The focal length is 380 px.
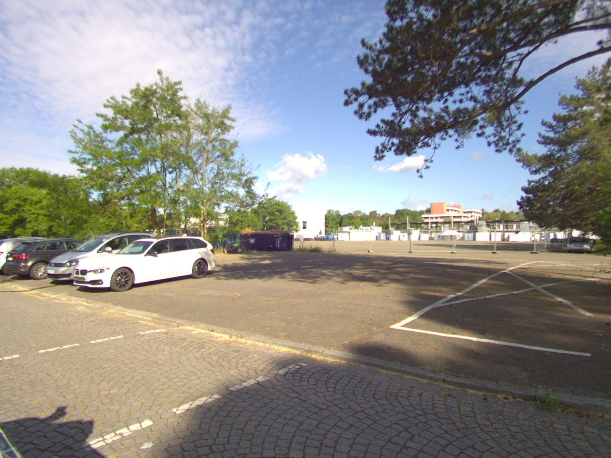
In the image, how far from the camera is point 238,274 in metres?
14.1

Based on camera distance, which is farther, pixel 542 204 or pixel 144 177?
pixel 542 204

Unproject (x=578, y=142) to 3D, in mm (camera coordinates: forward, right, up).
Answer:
(42714, 29021, 8955)

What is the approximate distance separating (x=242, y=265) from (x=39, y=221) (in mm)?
68207

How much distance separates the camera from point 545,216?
3967 centimetres

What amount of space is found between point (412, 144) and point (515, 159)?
38351 millimetres

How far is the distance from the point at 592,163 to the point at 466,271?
32844 millimetres

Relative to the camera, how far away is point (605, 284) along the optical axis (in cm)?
1050

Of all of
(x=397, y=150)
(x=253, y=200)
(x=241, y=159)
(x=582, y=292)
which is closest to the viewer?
(x=582, y=292)

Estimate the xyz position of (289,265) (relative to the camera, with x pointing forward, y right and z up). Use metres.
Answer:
(17.27, -0.75, -1.61)

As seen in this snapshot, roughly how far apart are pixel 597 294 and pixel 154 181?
17951 mm

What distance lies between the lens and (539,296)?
346 inches

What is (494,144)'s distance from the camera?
14632 millimetres

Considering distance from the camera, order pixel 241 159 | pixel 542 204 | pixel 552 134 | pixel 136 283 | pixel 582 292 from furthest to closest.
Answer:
pixel 552 134, pixel 542 204, pixel 241 159, pixel 136 283, pixel 582 292

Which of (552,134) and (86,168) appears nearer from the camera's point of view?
(86,168)

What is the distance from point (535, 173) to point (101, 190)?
43.5 metres

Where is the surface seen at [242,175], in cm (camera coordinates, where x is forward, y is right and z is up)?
(2508, -420, 346)

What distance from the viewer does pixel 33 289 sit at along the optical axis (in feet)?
37.5

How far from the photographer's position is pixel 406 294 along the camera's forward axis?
945cm

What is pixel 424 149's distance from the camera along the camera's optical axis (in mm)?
11389

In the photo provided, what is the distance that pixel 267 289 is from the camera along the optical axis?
1029 centimetres

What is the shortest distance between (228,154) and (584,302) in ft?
62.9

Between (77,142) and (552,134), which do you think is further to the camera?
(552,134)
